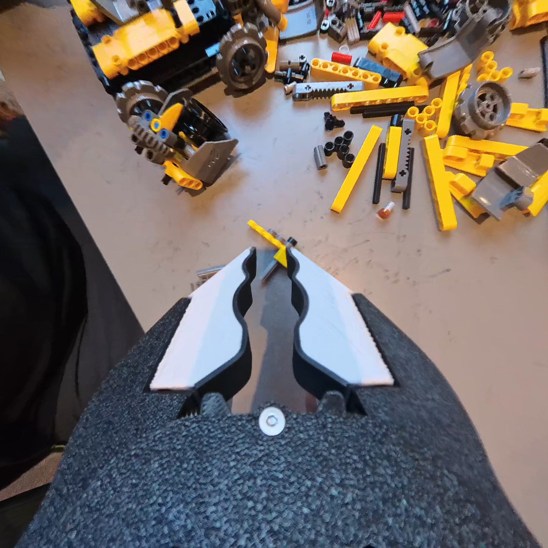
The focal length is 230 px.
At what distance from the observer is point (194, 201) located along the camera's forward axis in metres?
0.19

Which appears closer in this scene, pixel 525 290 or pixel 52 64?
pixel 525 290

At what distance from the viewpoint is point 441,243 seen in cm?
16.9

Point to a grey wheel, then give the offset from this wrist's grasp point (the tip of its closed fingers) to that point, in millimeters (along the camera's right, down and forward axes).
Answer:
(486, 109), offset (147, -99, 6)

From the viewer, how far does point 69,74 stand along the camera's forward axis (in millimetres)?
205

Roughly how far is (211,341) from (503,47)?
11.63 inches

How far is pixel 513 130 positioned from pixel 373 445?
0.806 feet

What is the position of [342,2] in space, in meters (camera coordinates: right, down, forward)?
(0.052, -0.206, 0.175)

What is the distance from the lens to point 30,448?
10.44 inches

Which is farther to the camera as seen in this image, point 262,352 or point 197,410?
point 262,352

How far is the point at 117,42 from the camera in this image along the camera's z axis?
0.518ft

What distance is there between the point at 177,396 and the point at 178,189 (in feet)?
0.56

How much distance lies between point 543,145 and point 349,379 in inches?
8.39

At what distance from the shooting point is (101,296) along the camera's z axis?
278 millimetres

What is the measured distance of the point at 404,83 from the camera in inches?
7.11

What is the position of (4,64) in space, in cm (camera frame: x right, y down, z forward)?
(-24.7, -19.2, 21.1)

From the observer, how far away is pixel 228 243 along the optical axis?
0.18 m

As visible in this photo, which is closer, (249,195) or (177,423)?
(177,423)
